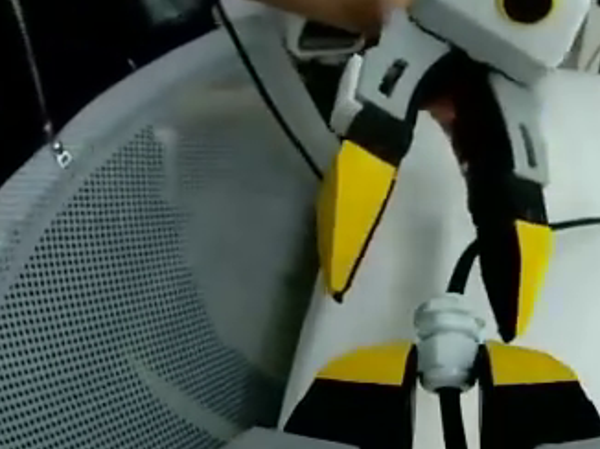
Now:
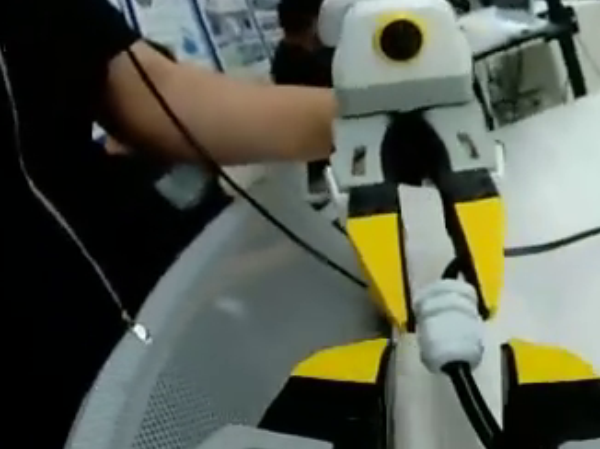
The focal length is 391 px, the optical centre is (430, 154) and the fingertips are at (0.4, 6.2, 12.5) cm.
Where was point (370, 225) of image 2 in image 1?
[368, 163]
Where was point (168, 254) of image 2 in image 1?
[119, 65]
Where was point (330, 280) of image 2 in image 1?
[280, 144]
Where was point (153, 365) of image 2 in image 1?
[64, 189]
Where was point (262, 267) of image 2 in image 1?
[215, 108]
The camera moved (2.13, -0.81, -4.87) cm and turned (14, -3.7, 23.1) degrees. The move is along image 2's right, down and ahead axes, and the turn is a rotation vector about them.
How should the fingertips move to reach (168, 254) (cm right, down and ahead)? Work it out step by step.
Same point in image 1: (119, 65)
Lens distortion: too large to triangulate
Depth ≈ 24.7 cm
Right of the camera ≈ -20.5 cm
Down from the camera ≈ 7.8 cm
From the fingertips = (right, down, depth) − fingertips = (-20.5, 7.8, 24.7) − (0.4, 6.2, 12.5) = (-20.9, 1.6, 12.2) cm
Would the fingertips close on that exact spot? no
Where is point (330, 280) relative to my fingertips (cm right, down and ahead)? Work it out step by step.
Same point in image 1: (280, 144)
Lens distortion: too large to triangulate
Depth ≈ 34.3 cm
Right of the camera ≈ -9.4 cm
Down from the camera ≈ 11.7 cm
From the fingertips = (right, down, depth) − fingertips = (-9.4, 11.7, 34.3) − (0.4, 6.2, 12.5) = (-9.8, 5.5, 21.8) cm
Would the fingertips close on that exact spot? no
